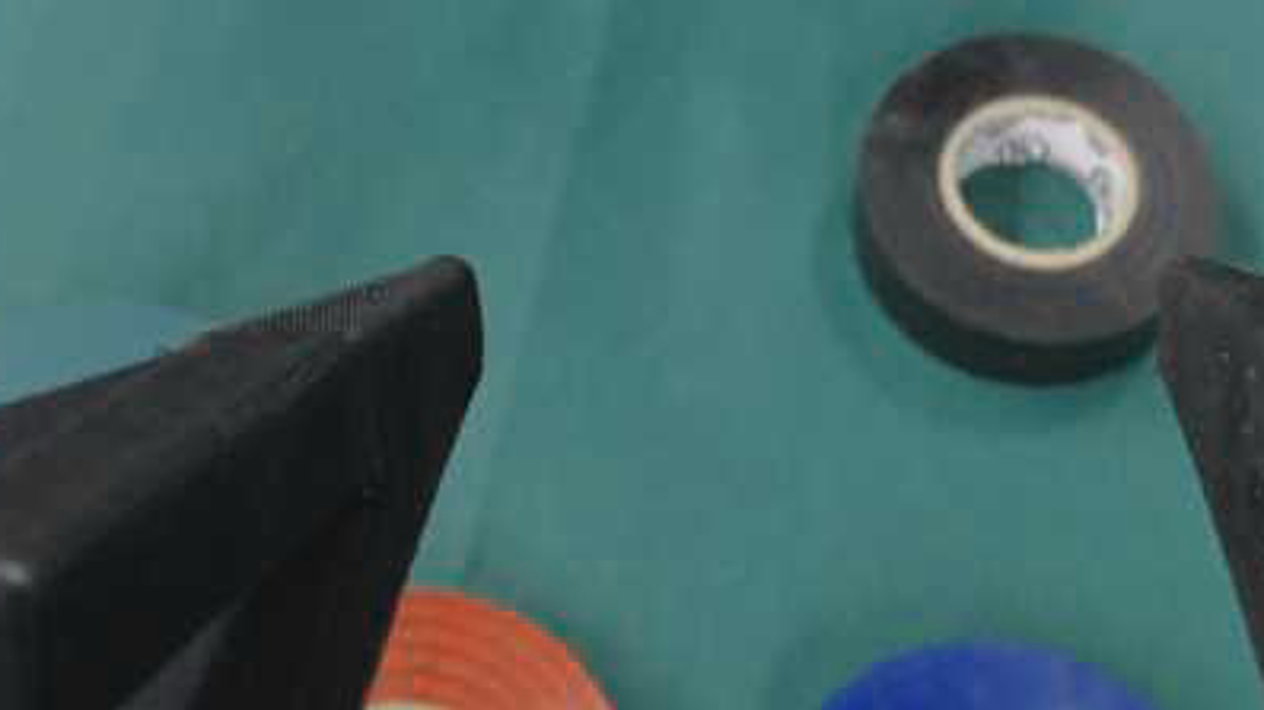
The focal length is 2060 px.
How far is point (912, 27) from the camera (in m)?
0.409
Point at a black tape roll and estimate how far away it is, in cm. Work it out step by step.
Position in the image: (1017, 313)
Endpoints: (858, 208), (1214, 208)
Size in pixels = 1214 - 858 = 356 px
True size ≈ 6.5 cm
Distance = focal length · true size / size in pixels = 2060 · 6.5 / 356 = 37.6 cm
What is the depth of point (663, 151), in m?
0.388
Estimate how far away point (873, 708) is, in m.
0.319
